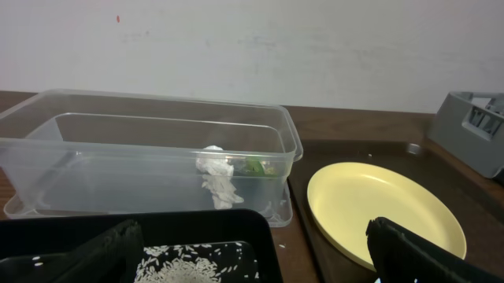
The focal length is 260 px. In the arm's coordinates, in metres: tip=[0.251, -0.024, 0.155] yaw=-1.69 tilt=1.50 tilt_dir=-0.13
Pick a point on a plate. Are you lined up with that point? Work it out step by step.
Plate: at (359, 192)
Where the gripper would land, going straight down: below the picture
Offset right in the picture ≈ 0.171 m
Offset up in the picture ≈ 0.215 m
Picture right, in the arm's axes = (cos(yaw), sin(yaw)) = (cos(-1.69), sin(-1.69)) = (-0.119, -0.993)
Picture up, in the arm's axes = (-sin(yaw), cos(yaw)) = (0.993, -0.119)
Move = offset right × picture right + offset up × picture up = 0.171 × (-0.119, -0.993) + 0.215 × (0.993, -0.119) = (0.193, -0.195) m
Target = tip + move = (0.251, -0.024) + (0.193, -0.195) = (0.444, -0.219) m
Distance to move = √(0.193² + (-0.195)²) = 0.274 m
Lined up (within 0.02 m)? 0.274 ≥ 0.02, so no
